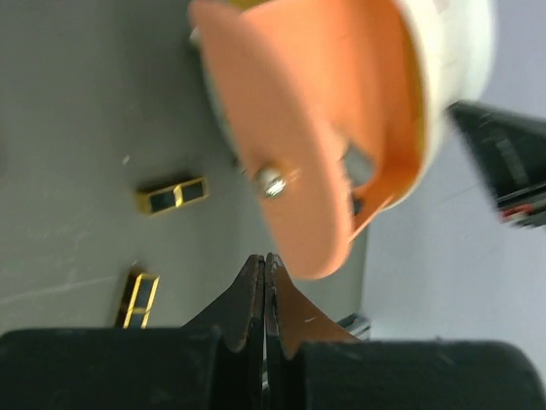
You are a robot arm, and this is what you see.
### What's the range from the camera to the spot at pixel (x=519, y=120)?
28.0 centimetres

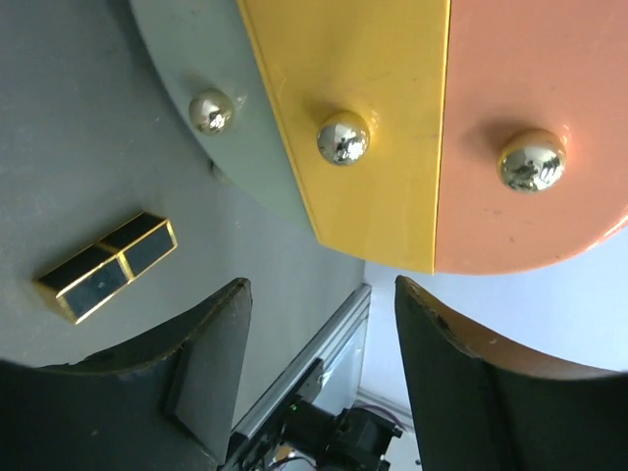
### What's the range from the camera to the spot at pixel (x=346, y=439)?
46.3 centimetres

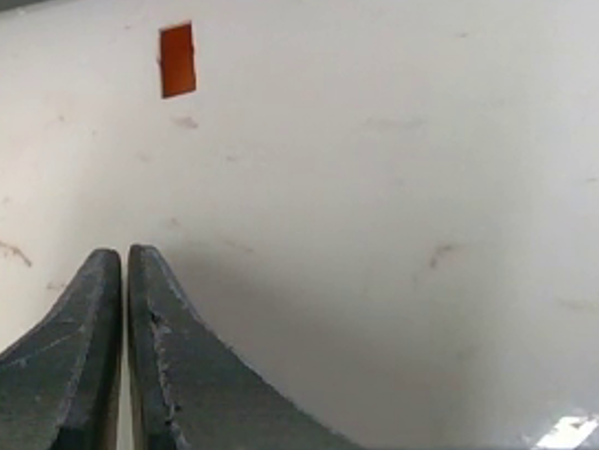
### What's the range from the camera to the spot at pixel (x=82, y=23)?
16.3 centimetres

